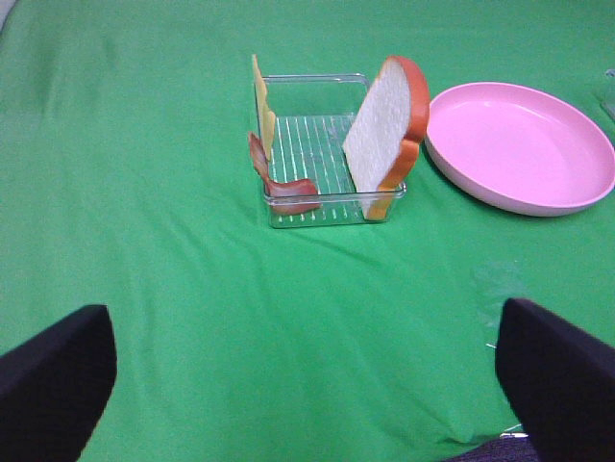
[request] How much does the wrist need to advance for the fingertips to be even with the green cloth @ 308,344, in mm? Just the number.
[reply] 221
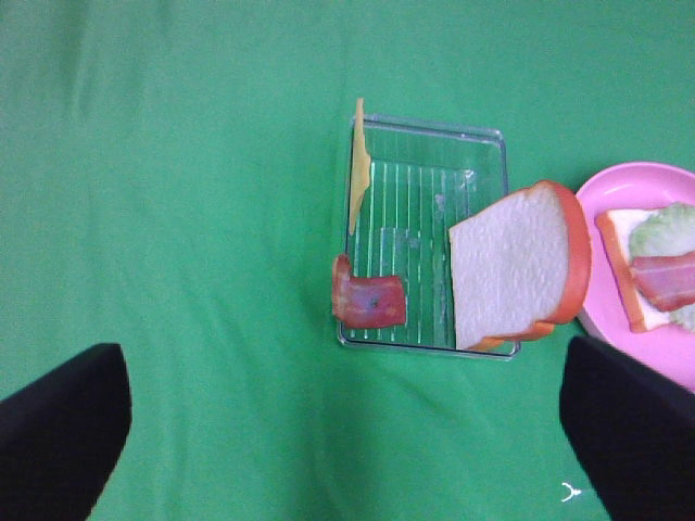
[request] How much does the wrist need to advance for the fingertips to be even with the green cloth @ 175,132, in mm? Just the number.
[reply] 364
